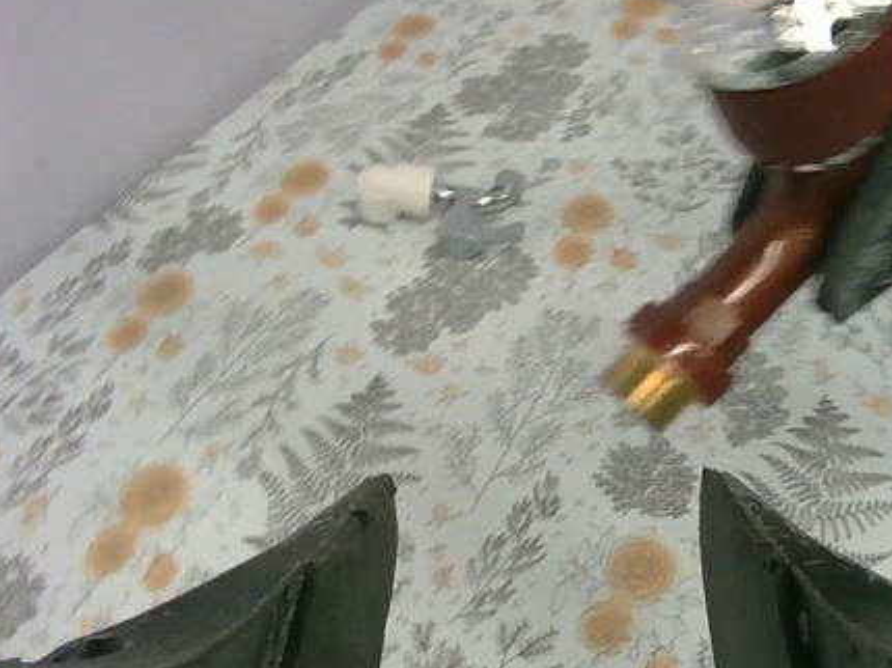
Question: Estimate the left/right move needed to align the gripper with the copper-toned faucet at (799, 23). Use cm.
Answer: 4.0 centimeters to the right.

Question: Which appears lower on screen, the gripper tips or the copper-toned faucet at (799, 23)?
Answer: The gripper tips.

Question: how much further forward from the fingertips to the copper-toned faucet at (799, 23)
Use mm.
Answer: 46 millimeters.

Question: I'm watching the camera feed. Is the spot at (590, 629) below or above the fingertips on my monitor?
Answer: Below.

